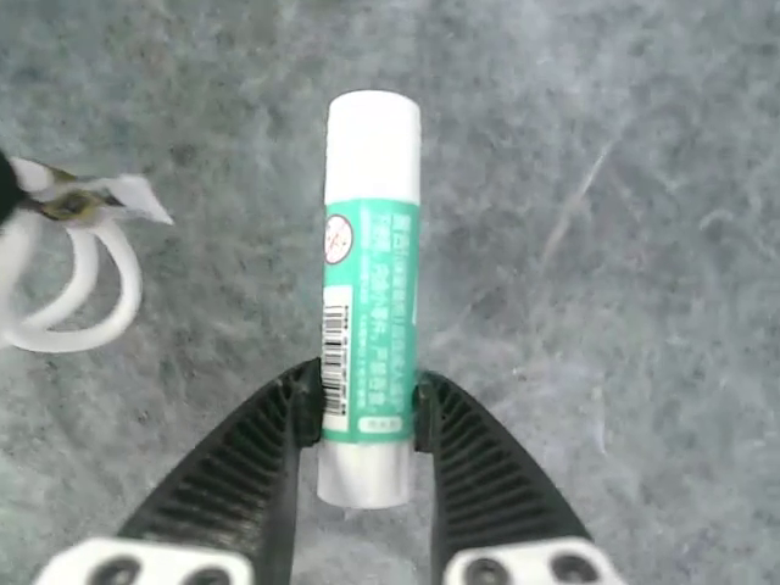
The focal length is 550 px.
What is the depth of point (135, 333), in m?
0.168
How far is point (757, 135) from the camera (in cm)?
14.6
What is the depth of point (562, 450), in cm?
17.6
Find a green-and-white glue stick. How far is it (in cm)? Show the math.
Position in the image: (372, 269)
Edge pixels: (364, 508), (374, 91)
Size in the image = sqrt((374 - 364)^2 + (508 - 91)^2) = 417 px
Physical size ≈ 9.3 cm
Distance = focal length * physical size / size in the image = 550 * 9.3 / 417 = 12.3 cm
